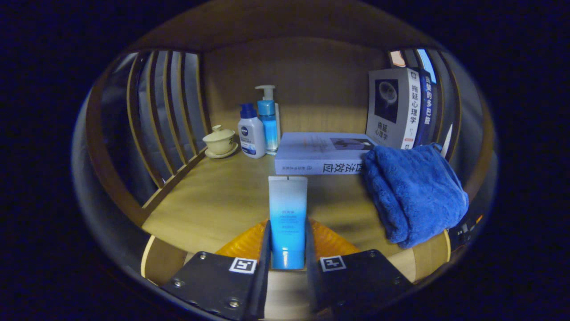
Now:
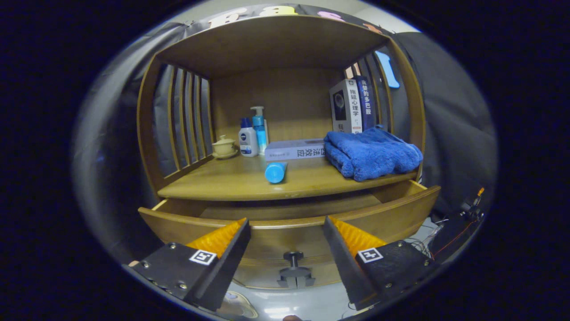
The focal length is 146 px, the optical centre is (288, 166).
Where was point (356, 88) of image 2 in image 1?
[419, 84]
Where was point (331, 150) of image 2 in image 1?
[381, 189]
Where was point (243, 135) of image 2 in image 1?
[244, 129]
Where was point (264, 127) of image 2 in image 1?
[275, 115]
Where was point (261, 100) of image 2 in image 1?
[271, 76]
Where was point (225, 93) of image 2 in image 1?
[222, 67]
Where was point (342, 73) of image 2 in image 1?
[385, 54]
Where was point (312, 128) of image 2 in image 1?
[340, 119]
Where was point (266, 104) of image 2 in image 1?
[279, 81]
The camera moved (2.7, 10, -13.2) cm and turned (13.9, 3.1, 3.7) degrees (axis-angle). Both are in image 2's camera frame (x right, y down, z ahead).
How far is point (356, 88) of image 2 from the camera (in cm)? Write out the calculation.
Same point in image 1: (419, 84)
Lens distortion: too large to triangulate
Depth by eye ≈ 32.0 cm
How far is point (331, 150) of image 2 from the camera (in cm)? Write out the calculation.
Same point in image 1: (381, 189)
Lens distortion: too large to triangulate
Depth by eye ≈ 28.6 cm
